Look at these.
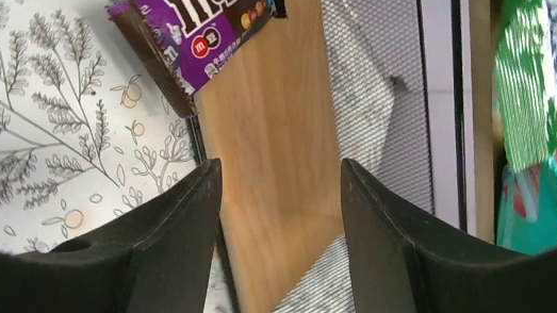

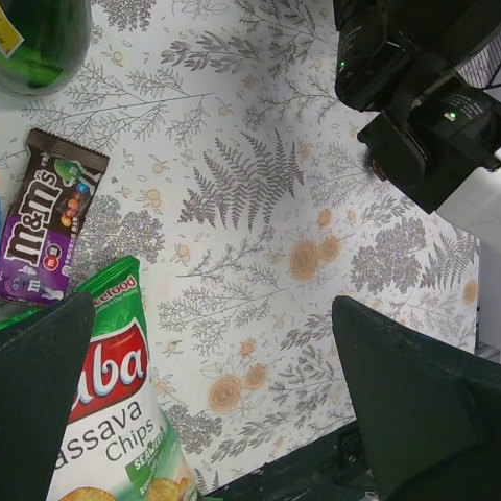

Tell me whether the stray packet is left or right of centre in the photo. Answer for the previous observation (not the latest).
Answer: left
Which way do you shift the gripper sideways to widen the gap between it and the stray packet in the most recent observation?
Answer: right
